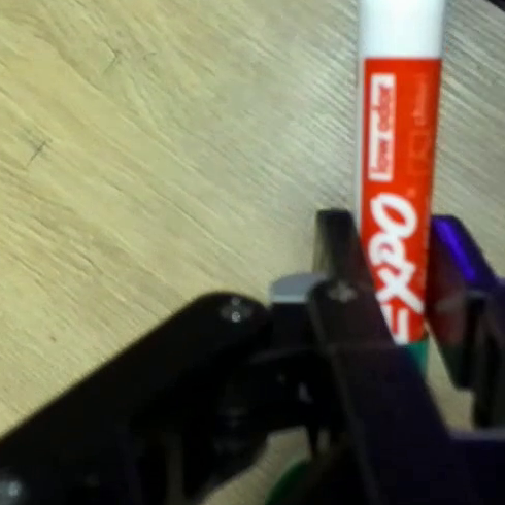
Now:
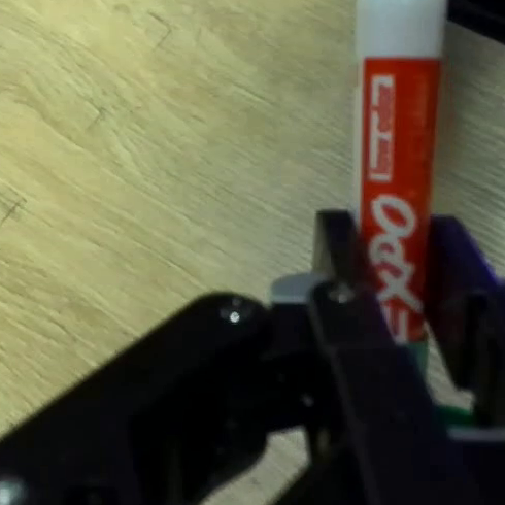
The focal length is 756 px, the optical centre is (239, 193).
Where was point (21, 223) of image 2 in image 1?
[48, 162]
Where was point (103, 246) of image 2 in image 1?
[123, 191]
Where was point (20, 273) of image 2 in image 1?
[51, 210]
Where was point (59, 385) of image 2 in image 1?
[90, 311]
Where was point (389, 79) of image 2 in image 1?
moved
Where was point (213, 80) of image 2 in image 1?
[224, 31]
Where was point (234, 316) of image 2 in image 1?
on the gripper
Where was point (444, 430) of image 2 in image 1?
on the gripper
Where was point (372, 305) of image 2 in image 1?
on the gripper
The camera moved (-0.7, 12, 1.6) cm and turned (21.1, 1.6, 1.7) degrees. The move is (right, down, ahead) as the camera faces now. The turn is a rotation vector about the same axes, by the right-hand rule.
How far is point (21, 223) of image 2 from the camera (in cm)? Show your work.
Match in image 1: (48, 162)
Lens distortion: small
Corrected for the turn = (48, 162) rotated by (-21.1, -1.6, -1.7) degrees = (17, 457)
Disparity in y = 457 − 223 = 234 px
Pixels from centre = 457 − 193 = 264 px
Depth = (focal length × move down − pixels from centre × move ahead) / disparity = (756 × 12 − 264 × 1.6) / 234 = (9072 − 422.4) / 234 = 8649.6 / 234 = 37.0 cm
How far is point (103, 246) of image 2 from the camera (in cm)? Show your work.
Match in image 1: (123, 191)
Lens distortion: small
Corrected for the turn = (123, 191) rotated by (-21.1, -1.6, -1.7) degrees = (96, 487)
Disparity in y = 487 − 246 = 241 px
Pixels from centre = 487 − 193 = 294 px
Depth = (focal length × move down − pixels from centre × move ahead) / disparity = (756 × 12 − 294 × 1.6) / 241 = (9072 − 470.4) / 241 = 8601.6 / 241 = 35.7 cm
